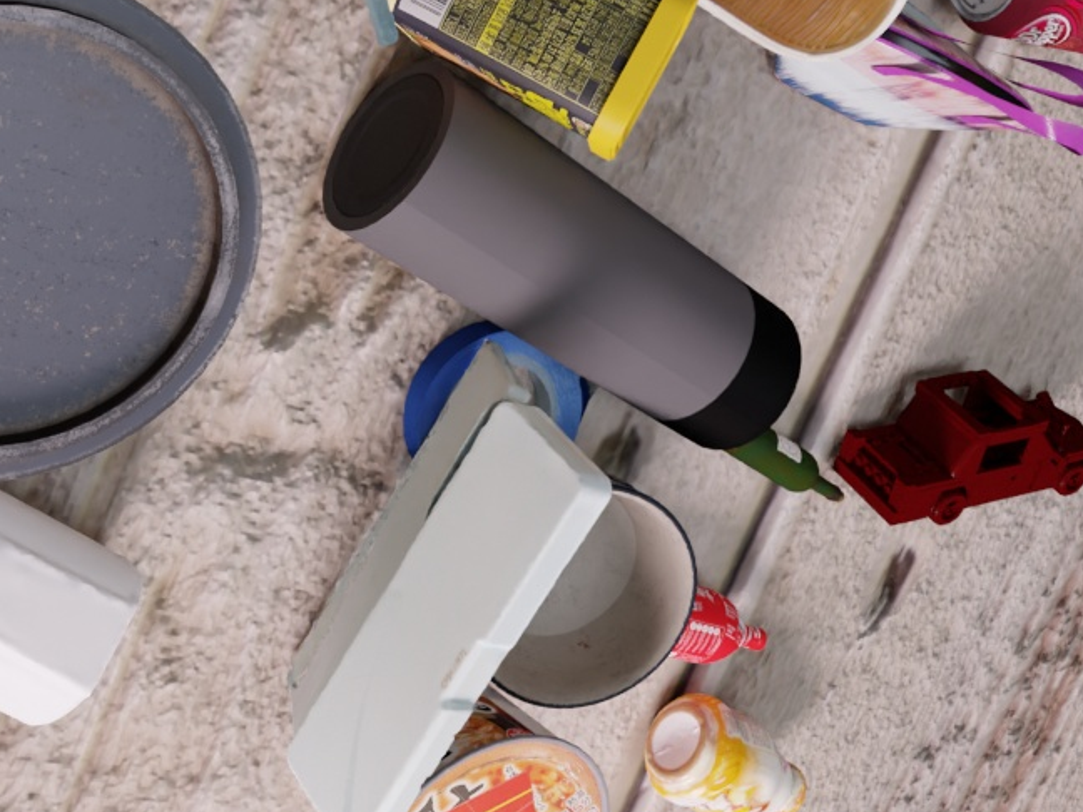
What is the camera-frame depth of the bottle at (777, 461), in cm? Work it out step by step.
Edge pixels: (750, 441), (842, 499)
Actual span across the line of sight ≈ 6.1 cm
Span in the image = √((842 - 750)² + (499 - 441)²) = 109 px
Focal length ≈ 1530 px
Depth = focal length · actual span / span in the image = 1530 · 6.1 / 109 = 85.6 cm
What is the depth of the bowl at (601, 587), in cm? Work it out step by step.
Edge pixels: (662, 505), (538, 706)
Actual span across the line of sight ≈ 11.6 cm
Span in the image = √((662 - 538)² + (706 - 505)²) = 236 px
Depth = focal length · actual span / span in the image = 1530 · 11.6 / 236 = 75.2 cm
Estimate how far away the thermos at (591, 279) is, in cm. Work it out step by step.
Edge pixels: (347, 120), (790, 397)
Actual span across the line of sight ≈ 24.2 cm
Span in the image = √((790 - 347)² + (397 - 120)²) = 522 px
Depth = focal length · actual span / span in the image = 1530 · 24.2 / 522 = 70.9 cm
